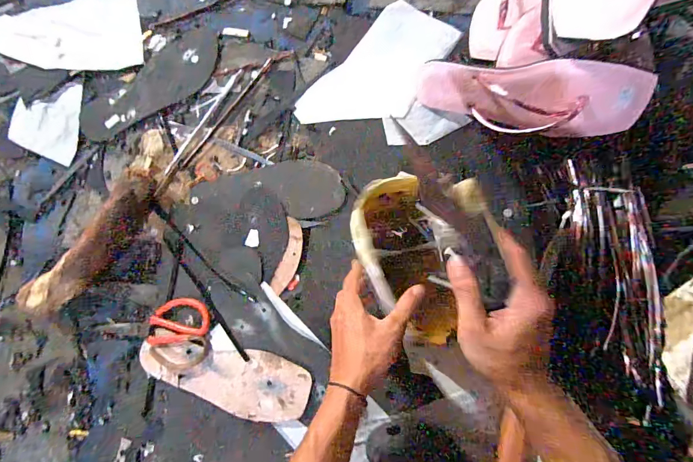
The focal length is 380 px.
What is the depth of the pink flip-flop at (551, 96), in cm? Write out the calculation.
Endpoints: (416, 96), (651, 96)
Real size ~ 29.4 cm
Apparent size = 651 - 416 = 235 px
Distance = focal length * real size / apparent size = 380 * 29.4 / 235 = 47.5 cm
